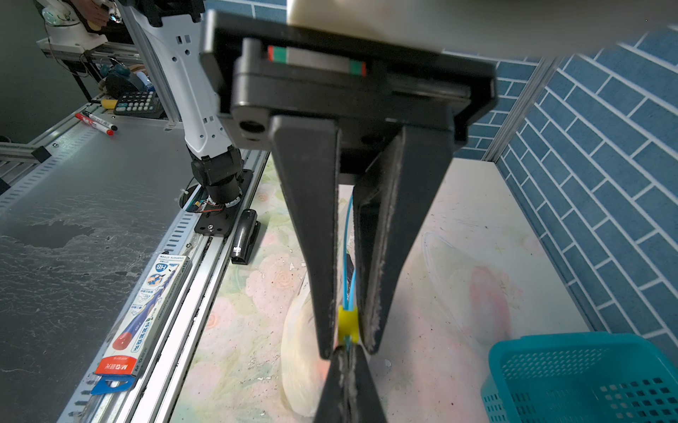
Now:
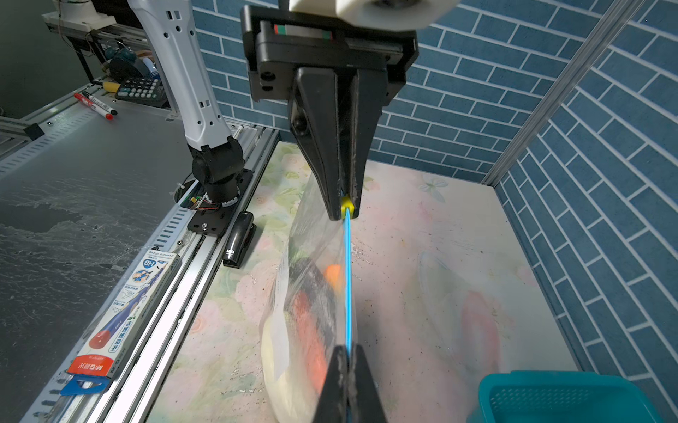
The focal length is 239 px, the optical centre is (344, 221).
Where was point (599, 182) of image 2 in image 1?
[601, 143]
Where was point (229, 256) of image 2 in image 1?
[237, 253]
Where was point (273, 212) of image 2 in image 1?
[276, 208]
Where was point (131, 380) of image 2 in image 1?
[154, 376]
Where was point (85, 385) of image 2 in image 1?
[113, 384]
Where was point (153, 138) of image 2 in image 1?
[153, 148]
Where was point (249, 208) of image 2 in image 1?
[252, 206]
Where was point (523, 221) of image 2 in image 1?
[527, 193]
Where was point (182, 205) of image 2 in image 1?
[188, 210]
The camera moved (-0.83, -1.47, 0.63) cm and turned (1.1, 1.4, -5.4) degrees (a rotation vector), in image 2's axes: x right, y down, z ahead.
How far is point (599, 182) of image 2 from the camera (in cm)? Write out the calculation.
Same point in image 1: (601, 143)
Lens distortion: small
Without the rotation = (601, 143) rotated by (-1.1, -1.4, 5.4) degrees = (593, 173)
Disparity in y = 173 − 182 = -9 px, too small to triangulate
Depth by eye ≈ 50.3 cm
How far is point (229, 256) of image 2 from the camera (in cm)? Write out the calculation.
Same point in image 1: (237, 253)
Lens distortion: small
Without the rotation = (237, 253) rotated by (-1.1, -1.4, 5.4) degrees = (227, 247)
Disparity in y = 247 − 256 = -9 px, too small to triangulate
Depth by eye ≈ 43.8 cm
